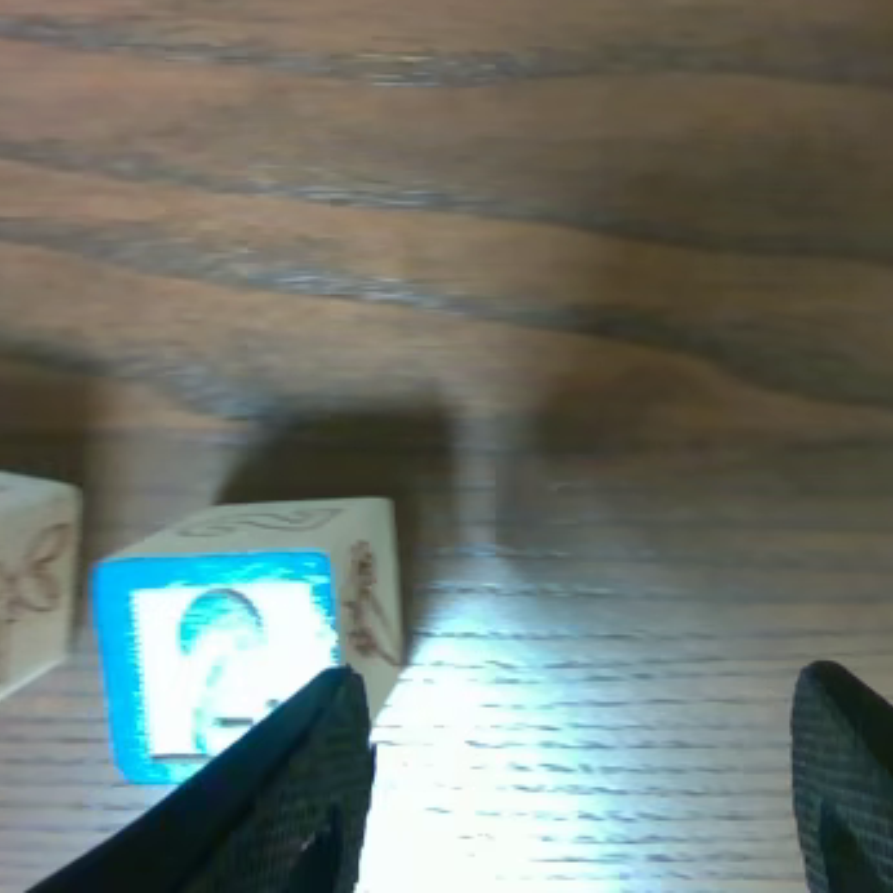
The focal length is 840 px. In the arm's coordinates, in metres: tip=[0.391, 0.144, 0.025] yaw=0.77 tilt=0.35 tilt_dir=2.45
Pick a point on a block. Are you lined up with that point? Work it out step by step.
Block: pixel (249, 600)
Where the gripper would land: (580, 630)
Error right in the picture ≈ -0.040 m
Error up in the picture ≈ 0.012 m
Picture right, in the arm's axes = (cos(yaw), sin(yaw)) = (cos(0.77), sin(0.77)) = (0.718, 0.696)
Picture up, in the arm's axes = (-sin(yaw), cos(yaw)) = (-0.696, 0.718)
Move = error right × picture right + error up × picture up = -0.040 × (0.718, 0.696) + 0.012 × (-0.696, 0.718) = (-0.037, -0.019) m
Target = tip + move = (0.391, 0.144) + (-0.037, -0.019) = (0.354, 0.125) m
Distance to move = √((-0.037)² + (-0.019)²) = 0.042 m
Lined up (within 0.02 m)? 0.042 ≥ 0.02, so no
